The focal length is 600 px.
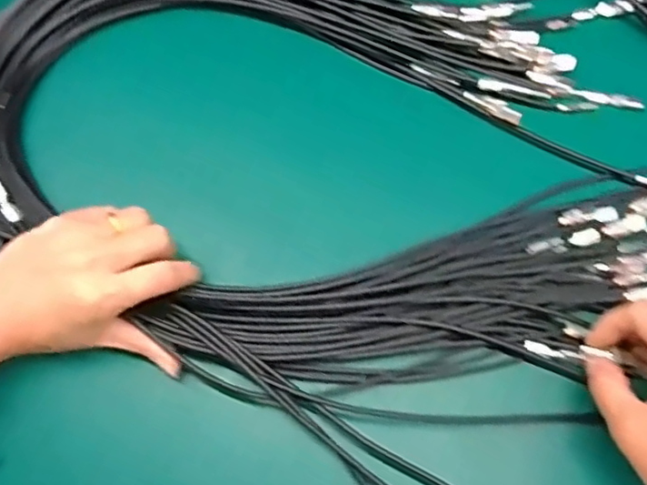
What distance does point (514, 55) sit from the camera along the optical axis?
42.8cm

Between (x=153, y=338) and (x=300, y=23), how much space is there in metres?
0.257

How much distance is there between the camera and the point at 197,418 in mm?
406

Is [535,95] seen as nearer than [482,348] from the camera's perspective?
No

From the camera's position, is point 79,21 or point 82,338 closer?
point 82,338

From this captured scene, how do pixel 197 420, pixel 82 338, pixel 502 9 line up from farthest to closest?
pixel 502 9 > pixel 197 420 > pixel 82 338

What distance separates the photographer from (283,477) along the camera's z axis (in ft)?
1.362

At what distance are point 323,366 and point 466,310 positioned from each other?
0.094 metres

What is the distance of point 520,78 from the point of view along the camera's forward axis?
432 millimetres

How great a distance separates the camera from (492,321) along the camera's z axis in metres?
0.368

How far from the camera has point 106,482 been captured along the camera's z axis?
0.390 m

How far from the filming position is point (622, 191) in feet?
1.323

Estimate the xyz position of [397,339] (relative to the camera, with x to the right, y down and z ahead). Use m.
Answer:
(0.045, 0.061, 0.372)

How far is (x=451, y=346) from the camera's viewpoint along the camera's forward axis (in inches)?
14.68

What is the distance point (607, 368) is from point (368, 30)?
280 millimetres

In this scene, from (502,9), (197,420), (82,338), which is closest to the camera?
(82,338)

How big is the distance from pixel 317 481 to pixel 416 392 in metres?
0.103

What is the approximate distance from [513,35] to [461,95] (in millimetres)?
60

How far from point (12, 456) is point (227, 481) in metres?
0.137

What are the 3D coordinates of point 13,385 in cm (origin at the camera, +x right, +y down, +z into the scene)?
(-18.8, 8.7, 36.1)

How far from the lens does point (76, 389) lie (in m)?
0.379

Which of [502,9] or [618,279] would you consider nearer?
[618,279]

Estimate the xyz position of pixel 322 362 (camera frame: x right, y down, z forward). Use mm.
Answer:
(-1, 75, 372)
